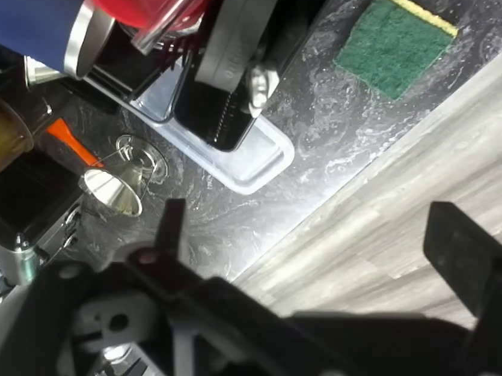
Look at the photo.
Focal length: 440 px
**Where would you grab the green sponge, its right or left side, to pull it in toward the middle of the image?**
left

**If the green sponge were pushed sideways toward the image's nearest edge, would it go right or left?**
right

